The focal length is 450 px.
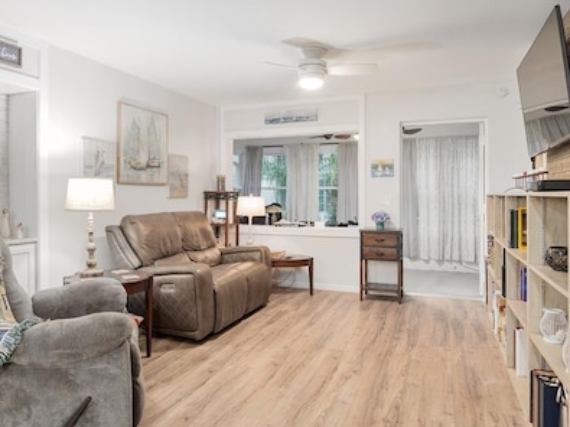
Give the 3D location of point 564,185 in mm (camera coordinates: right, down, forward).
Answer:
(1309, -136, 2196)

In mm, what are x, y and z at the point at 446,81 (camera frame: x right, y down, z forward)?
(1763, -1457, 5014)

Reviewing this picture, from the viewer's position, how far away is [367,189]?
18.5 ft

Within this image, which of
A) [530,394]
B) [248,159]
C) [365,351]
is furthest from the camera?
[248,159]

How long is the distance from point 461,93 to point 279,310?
3197mm

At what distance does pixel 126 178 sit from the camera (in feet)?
14.6

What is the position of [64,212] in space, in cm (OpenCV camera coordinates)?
(-189, -1, 373)

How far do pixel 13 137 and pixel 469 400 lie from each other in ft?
12.7

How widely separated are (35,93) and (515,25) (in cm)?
373

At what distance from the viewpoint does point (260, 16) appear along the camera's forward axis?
3067 millimetres

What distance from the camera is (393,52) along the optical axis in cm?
387

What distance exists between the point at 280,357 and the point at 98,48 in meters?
2.92

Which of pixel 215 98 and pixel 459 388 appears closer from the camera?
pixel 459 388

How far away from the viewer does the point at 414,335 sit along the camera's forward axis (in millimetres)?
3979

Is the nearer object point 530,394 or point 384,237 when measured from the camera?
point 530,394

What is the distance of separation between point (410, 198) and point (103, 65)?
5.35 metres

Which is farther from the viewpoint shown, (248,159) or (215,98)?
(248,159)

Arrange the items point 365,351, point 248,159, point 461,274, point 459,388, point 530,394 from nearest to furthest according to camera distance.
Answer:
point 530,394, point 459,388, point 365,351, point 461,274, point 248,159

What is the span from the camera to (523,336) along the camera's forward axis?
9.67 ft

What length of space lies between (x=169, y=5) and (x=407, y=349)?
305 centimetres

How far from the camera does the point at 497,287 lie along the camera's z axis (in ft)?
12.8

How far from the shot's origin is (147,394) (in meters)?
2.72

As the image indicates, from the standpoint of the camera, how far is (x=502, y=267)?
3.56 meters
